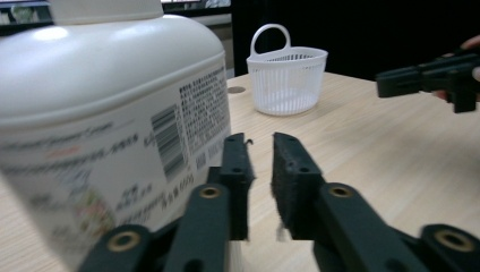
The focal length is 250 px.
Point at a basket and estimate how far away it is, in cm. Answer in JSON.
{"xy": [286, 69], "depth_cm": 38.3}
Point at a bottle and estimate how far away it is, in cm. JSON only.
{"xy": [116, 116], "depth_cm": 7.8}
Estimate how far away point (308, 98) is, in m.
0.43
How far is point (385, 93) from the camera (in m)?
0.28
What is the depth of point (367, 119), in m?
0.41
